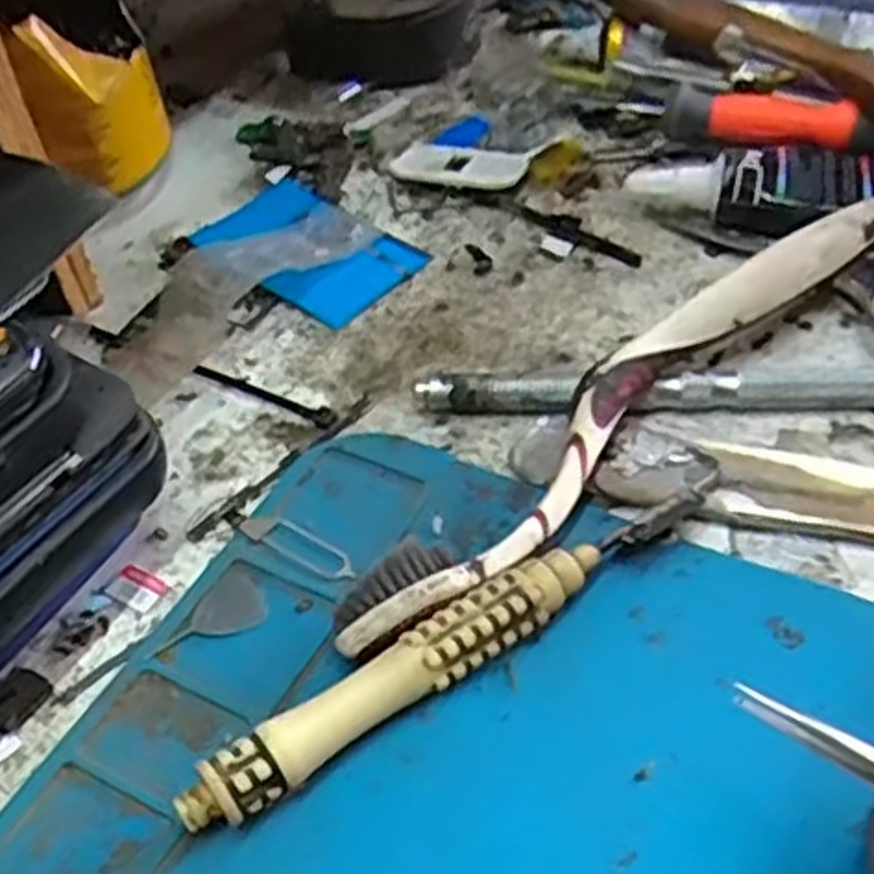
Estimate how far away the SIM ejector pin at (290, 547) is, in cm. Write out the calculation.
Edges: (244, 518), (354, 575)
Real span across the view ~ 2.7 cm
Span in the image = sqrt((354 - 244)**2 + (575 - 518)**2) = 124 px
Focal length ~ 1030 px
Depth = focal length * real span / span in the image = 1030 * 2.7 / 124 = 22.4 cm
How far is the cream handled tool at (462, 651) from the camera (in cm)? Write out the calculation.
Edges: (182, 821), (714, 475)
Real span across the view ~ 12.4 cm
Span in the image = sqrt((714 - 182)**2 + (821 - 475)**2) = 635 px
Depth = focal length * real span / span in the image = 1030 * 12.4 / 635 = 20.1 cm
